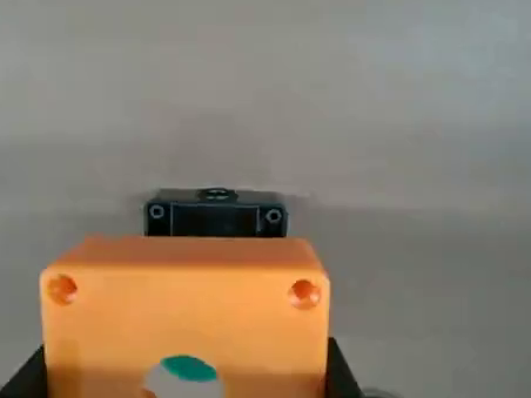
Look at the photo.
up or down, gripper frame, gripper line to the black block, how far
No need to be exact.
35 millimeters up
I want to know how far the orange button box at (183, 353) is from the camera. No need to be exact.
120 millimeters
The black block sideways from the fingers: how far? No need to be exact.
6 millimeters right
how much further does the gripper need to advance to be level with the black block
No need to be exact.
70 millimeters
